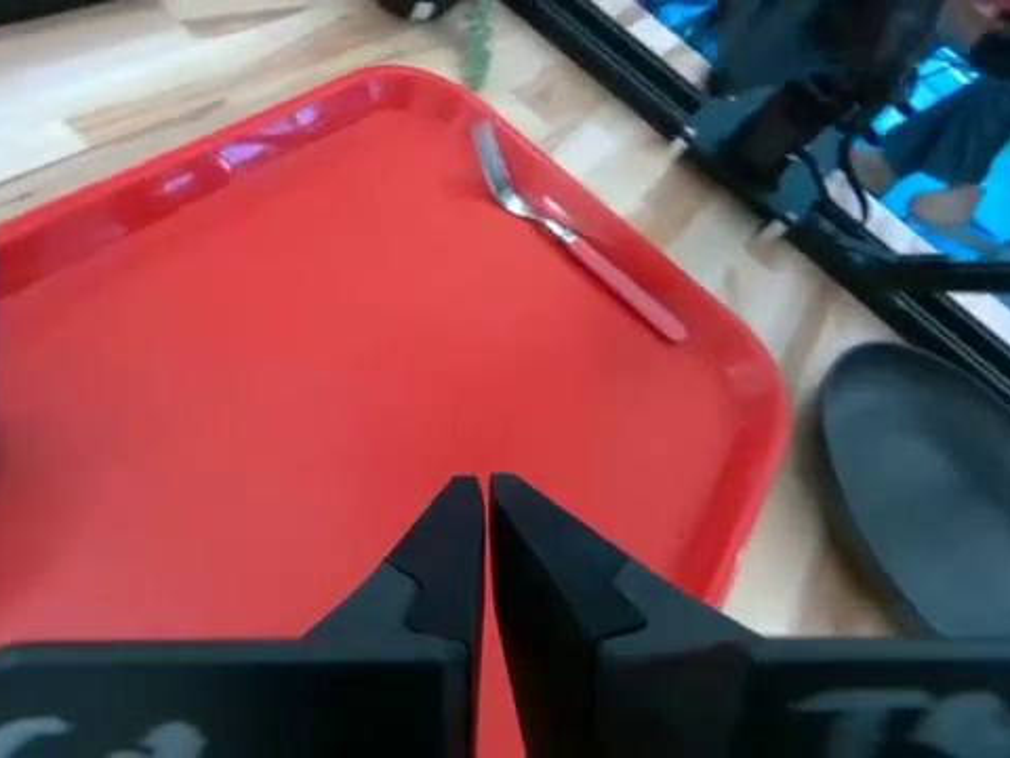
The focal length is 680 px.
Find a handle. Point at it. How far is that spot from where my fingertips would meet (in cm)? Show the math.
Where the fingertips would meet: pixel (484, 505), depth ~ 11.0 cm
Handle: pixel (632, 293), depth ~ 44.7 cm
Ahead = object depth - fingertip depth = 44.7 - 11.0 = 33.7 cm
Right of the fingertips ~ 12.8 cm
Down from the fingertips ~ -8.0 cm
Distance = sqrt(ahead**2 + right**2 + down**2) = sqrt(33.7**2 + 12.8**2 + (-8.0)**2) = 36.9 cm
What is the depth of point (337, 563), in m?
0.293
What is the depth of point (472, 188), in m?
0.453
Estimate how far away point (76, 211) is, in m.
0.312
